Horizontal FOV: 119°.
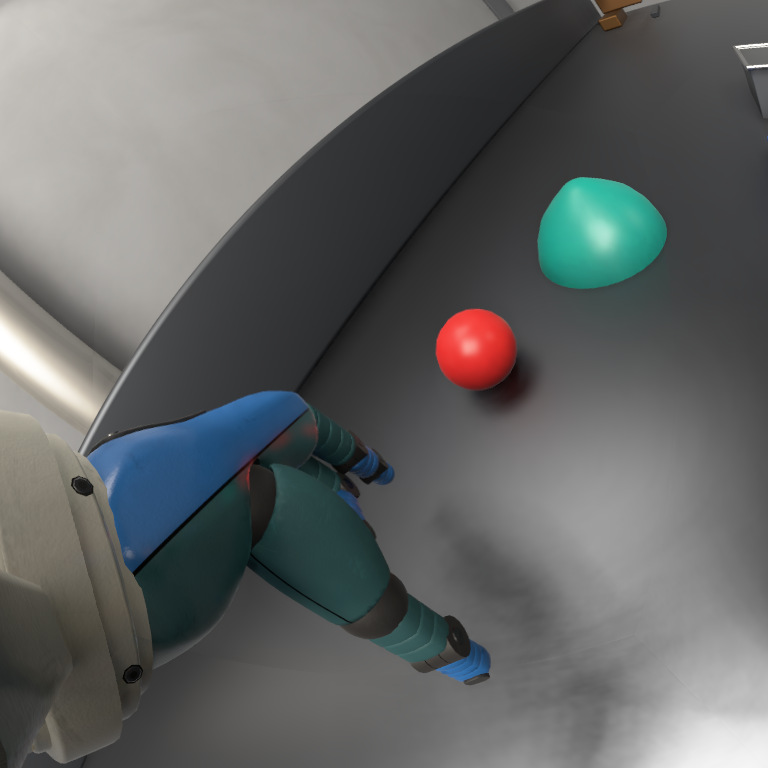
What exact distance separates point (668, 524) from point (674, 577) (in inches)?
1.00

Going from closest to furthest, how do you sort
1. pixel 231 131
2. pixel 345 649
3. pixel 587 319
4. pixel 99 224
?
1. pixel 345 649
2. pixel 587 319
3. pixel 99 224
4. pixel 231 131

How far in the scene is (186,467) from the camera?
6.3cm

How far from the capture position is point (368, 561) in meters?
0.086

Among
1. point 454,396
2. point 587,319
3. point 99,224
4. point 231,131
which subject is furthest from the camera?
point 231,131

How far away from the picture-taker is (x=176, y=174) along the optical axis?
2.526ft

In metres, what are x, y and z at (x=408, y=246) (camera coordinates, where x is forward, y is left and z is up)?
(0.518, -0.036, 0.201)

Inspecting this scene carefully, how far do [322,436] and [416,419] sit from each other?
0.153m

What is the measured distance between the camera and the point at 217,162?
2.699ft

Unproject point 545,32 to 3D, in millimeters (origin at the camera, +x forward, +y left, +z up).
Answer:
(651, -466, 1014)

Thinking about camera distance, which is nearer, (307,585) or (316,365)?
(307,585)

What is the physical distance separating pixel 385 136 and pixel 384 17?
1.200m

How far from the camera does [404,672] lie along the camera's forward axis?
0.166 meters

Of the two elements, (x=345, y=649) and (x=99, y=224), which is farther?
(x=99, y=224)

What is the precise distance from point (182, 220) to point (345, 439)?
0.943m

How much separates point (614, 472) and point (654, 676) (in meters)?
0.104

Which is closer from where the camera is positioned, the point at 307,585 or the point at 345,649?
the point at 307,585

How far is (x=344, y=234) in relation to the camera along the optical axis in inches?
18.28

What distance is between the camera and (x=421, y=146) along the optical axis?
504mm

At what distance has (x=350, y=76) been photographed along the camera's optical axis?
96.4 cm

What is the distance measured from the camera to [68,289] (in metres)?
0.673

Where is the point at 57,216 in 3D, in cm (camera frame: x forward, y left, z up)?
(61.3, 82.9, 42.5)

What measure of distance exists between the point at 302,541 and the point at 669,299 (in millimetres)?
246
